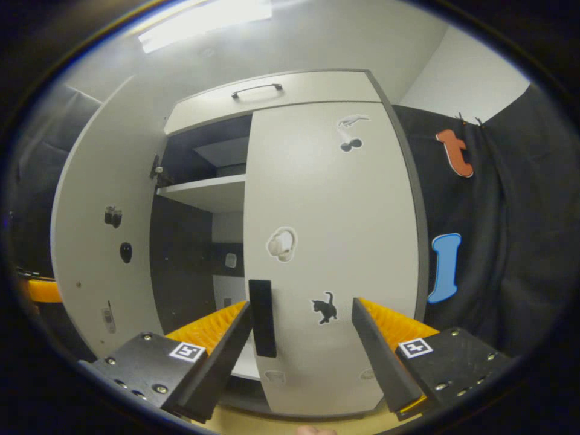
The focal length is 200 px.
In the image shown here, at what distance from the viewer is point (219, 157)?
544 millimetres

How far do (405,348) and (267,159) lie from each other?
0.304 metres

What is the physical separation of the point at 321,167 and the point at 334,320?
25.5 cm

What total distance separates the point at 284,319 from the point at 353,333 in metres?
0.106

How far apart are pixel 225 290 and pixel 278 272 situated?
0.425 metres

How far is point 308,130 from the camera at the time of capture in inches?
11.55

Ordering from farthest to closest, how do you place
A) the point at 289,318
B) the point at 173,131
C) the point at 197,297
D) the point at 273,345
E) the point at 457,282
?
the point at 457,282 → the point at 197,297 → the point at 173,131 → the point at 289,318 → the point at 273,345

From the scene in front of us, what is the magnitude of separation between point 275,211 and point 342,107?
0.249 metres

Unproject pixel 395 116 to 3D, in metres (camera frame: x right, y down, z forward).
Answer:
(0.192, -0.216, 0.276)

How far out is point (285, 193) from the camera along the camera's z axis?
277mm

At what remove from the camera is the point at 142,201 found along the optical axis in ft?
1.002

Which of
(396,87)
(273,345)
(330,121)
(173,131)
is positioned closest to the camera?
(273,345)

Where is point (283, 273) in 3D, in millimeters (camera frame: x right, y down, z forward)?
(-9, 87, 256)

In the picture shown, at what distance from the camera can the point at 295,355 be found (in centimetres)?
23.0

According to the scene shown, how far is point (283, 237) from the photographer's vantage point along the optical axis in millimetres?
265

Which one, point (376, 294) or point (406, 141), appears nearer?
point (376, 294)

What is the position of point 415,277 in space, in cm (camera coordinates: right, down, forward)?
(18.1, 9.7, 22.5)

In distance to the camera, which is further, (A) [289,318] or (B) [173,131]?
(B) [173,131]

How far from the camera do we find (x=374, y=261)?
0.789ft

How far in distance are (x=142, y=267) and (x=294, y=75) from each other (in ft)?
1.875

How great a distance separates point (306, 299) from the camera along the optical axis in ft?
0.806

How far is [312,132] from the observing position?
29.2 cm

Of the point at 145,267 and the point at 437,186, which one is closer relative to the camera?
the point at 145,267
